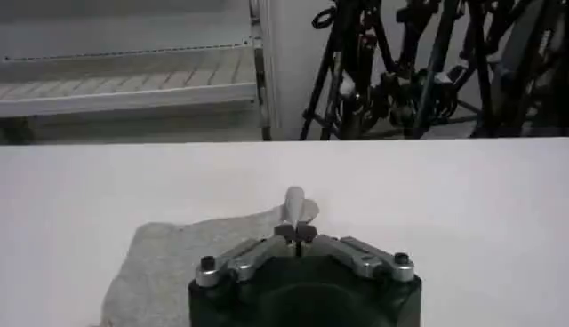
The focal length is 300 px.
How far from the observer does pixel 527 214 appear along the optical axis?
22.4 cm

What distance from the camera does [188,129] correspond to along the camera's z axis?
111.5cm

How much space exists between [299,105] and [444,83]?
1.721ft

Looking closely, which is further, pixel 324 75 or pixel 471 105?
pixel 471 105

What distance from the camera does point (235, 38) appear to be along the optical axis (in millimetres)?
967

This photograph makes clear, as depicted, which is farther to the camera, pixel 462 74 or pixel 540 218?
pixel 462 74

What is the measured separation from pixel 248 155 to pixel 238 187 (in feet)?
0.170

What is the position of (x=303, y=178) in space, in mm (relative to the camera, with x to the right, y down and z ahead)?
(15, 8, 277)

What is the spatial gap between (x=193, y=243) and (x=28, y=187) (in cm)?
20.1

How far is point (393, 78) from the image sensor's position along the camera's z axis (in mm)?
803

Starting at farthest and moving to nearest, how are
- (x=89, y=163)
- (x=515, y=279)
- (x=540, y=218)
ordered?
1. (x=89, y=163)
2. (x=540, y=218)
3. (x=515, y=279)

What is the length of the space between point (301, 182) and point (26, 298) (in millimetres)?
213

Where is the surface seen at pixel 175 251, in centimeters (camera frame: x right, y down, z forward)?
(-8.3, 6.1, 21.6)

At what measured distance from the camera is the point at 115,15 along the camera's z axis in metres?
0.918

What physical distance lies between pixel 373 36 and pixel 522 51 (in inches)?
21.86

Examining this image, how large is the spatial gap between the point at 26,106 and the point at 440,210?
89.3cm

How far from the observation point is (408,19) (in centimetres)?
71.7

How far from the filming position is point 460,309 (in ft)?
0.551

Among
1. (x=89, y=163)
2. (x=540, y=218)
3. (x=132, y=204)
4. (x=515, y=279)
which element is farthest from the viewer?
(x=89, y=163)

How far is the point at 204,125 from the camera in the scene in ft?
3.631

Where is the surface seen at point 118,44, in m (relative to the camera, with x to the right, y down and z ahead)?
(-0.560, -0.411, 0.965)

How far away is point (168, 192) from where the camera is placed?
27.1 centimetres

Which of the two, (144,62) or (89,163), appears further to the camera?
(144,62)
